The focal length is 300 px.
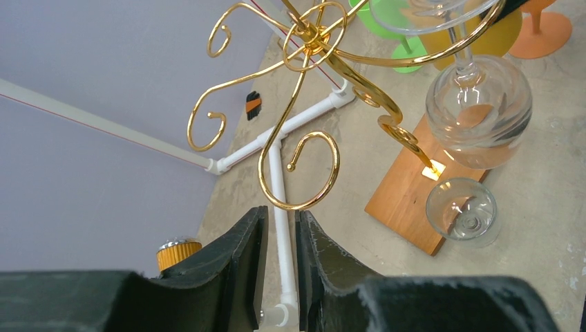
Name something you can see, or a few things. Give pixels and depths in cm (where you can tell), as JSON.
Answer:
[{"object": "rack", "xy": [280, 221], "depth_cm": 56.0}, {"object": "clear glass", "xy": [480, 111]}]

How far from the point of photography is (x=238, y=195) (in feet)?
2.281

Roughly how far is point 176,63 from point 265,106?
0.724 ft

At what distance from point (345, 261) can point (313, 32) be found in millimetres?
187

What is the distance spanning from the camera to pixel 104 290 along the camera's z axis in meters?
0.032

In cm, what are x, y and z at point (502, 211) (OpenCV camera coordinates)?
(26.5, 5.6, 38.1)

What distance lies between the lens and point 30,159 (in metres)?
0.498

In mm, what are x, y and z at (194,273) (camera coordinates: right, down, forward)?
(-25, 25, 72)

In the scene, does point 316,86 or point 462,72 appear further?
point 316,86

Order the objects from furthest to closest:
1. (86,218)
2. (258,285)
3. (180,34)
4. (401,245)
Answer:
(180,34) → (86,218) → (401,245) → (258,285)

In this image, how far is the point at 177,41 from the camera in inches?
25.55

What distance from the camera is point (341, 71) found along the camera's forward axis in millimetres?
244

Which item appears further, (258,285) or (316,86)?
(316,86)

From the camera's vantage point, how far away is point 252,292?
92 mm

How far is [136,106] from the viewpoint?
0.608 meters

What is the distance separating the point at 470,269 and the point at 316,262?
384 mm

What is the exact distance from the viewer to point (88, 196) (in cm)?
56.6

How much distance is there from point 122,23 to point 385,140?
54.5 cm
